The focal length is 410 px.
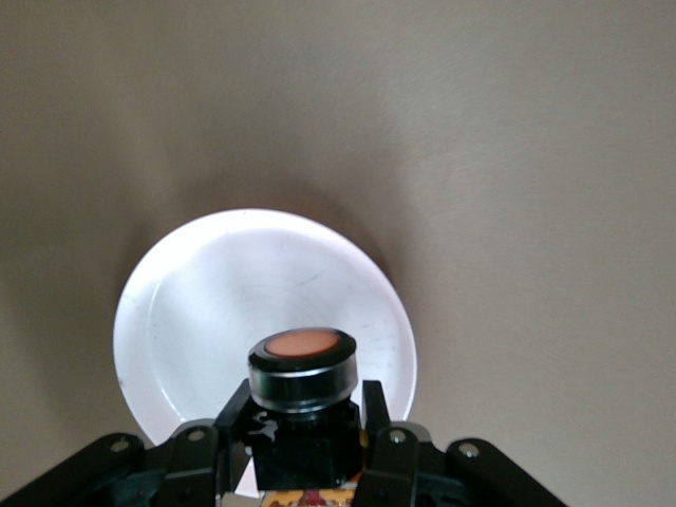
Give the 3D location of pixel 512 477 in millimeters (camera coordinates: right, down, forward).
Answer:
(42, 54, 98)

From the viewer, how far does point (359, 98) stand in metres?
0.229

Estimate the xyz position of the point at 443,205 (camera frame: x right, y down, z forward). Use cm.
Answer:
(5.9, -2.9, 23.6)

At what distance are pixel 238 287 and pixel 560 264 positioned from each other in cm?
19.3

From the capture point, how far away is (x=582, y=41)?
214 mm

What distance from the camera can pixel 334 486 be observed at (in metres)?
0.122

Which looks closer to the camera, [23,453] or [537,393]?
[537,393]

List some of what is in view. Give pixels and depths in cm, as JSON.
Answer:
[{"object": "orange switch", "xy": [301, 370], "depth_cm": 12.0}]

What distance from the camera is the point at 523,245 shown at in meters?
0.237

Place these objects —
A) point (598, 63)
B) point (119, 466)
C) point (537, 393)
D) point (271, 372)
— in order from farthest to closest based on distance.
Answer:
1. point (537, 393)
2. point (598, 63)
3. point (271, 372)
4. point (119, 466)

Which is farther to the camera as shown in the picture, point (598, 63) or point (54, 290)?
point (54, 290)

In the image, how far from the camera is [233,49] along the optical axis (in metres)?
0.230

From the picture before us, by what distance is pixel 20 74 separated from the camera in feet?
0.797

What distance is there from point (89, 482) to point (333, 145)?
0.624 feet

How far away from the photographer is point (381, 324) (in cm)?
24.9

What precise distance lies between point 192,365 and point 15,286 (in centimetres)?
13.1

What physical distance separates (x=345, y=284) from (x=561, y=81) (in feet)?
0.534

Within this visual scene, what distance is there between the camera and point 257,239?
24.4 cm
